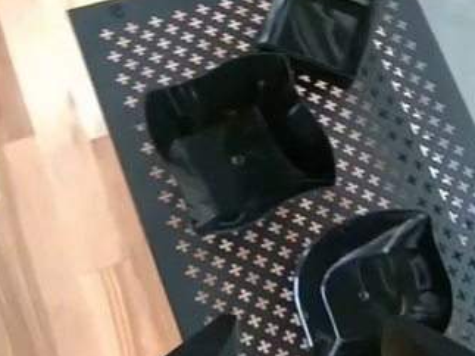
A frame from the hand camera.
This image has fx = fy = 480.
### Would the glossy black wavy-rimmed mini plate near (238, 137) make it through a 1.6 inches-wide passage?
No.

